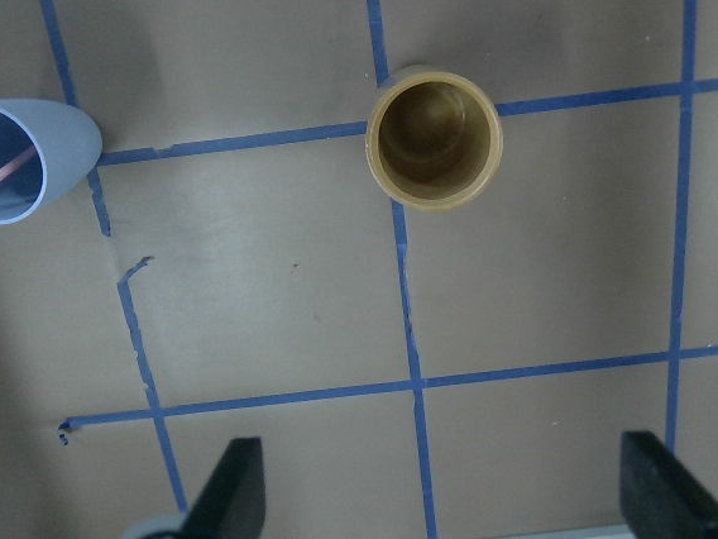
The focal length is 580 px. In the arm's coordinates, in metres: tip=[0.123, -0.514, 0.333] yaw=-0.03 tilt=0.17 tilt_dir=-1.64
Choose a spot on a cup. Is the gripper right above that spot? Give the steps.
Cup: at (435, 127)
Going straight down, the gripper lands at: (411, 197)
Error right in the image ~ 0.018 m
Error up in the image ~ 0.060 m
Image right, in the arm's axes = (cos(yaw), sin(yaw)) = (cos(-0.03), sin(-0.03)) = (1.000, -0.030)
Image up, in the arm's axes = (-sin(yaw), cos(yaw)) = (0.030, 1.000)
Move = error right * image right + error up * image up = 0.018 * (1.000, -0.030) + 0.060 * (0.030, 1.000) = (0.020, 0.059) m
Goal = tip + move = (0.123, -0.514) + (0.020, 0.059) = (0.143, -0.455) m
Length of the move = sqrt(0.020**2 + 0.059**2) = 0.062 m
Lined up (within 0.02 m)? 0.062 >= 0.02, so no
